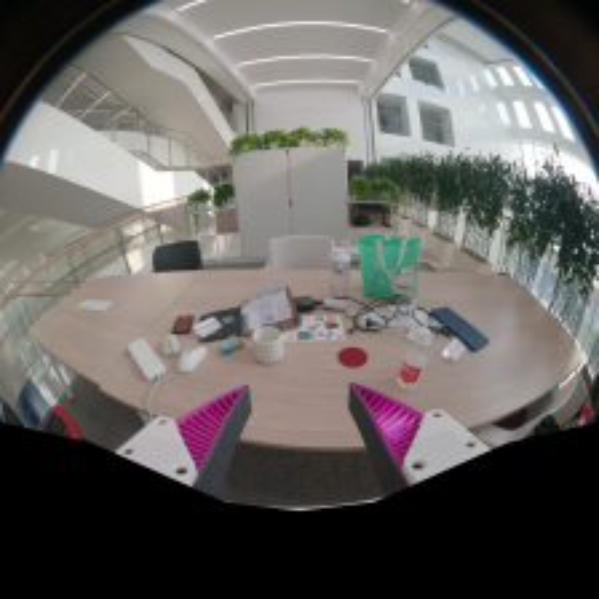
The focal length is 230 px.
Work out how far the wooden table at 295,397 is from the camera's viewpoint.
Around 0.546 m
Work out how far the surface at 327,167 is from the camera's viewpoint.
Around 2.677 m
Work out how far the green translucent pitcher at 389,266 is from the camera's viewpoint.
Around 0.883 m
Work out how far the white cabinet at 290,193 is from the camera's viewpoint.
Around 2.869 m
